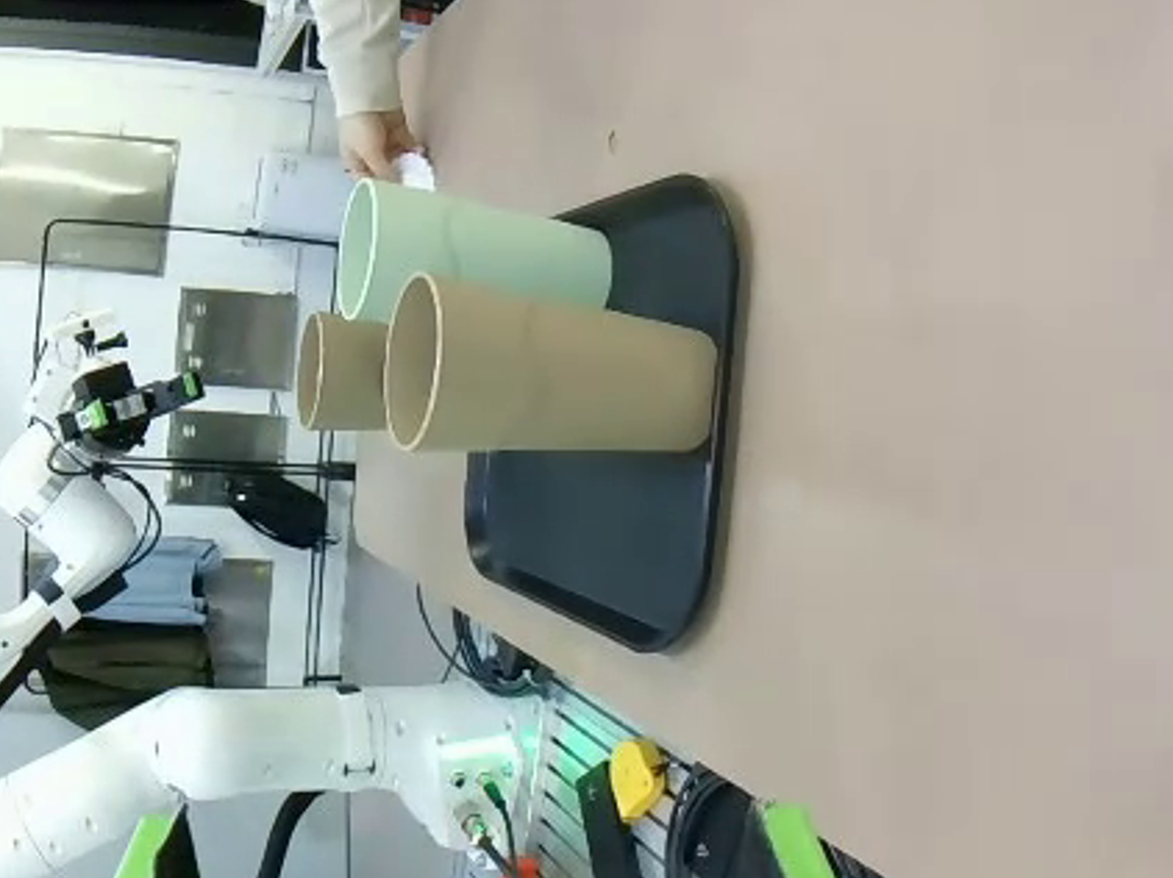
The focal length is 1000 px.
| the tan cup at column 490, row 370 longest dimension (centimeters) | 16.7 |
| the tan cup at column 490, row 370 real width (centimeters) | 6.9 |
